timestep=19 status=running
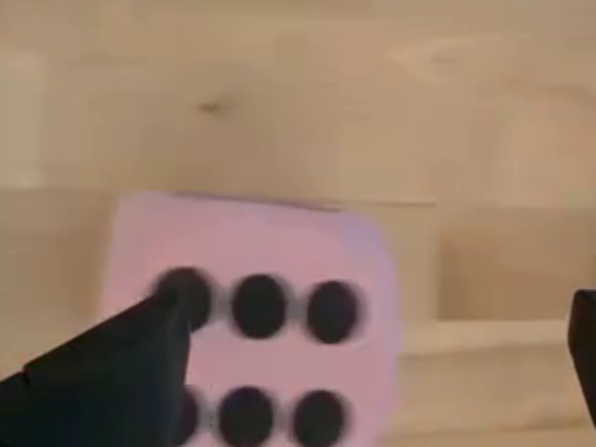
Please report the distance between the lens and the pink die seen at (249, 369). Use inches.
9.8 in.
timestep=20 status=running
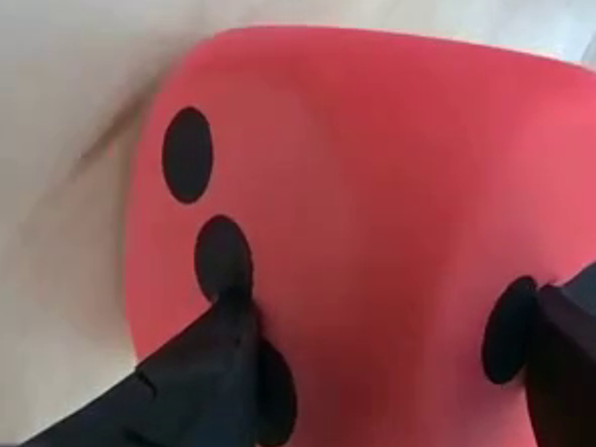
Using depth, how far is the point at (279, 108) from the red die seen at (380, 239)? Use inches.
1.0 in.
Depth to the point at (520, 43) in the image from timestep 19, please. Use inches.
10.3 in.
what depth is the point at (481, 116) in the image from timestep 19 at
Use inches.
10.2 in.
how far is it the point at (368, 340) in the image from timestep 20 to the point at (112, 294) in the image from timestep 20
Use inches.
3.4 in.
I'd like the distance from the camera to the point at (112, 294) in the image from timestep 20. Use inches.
6.2 in.
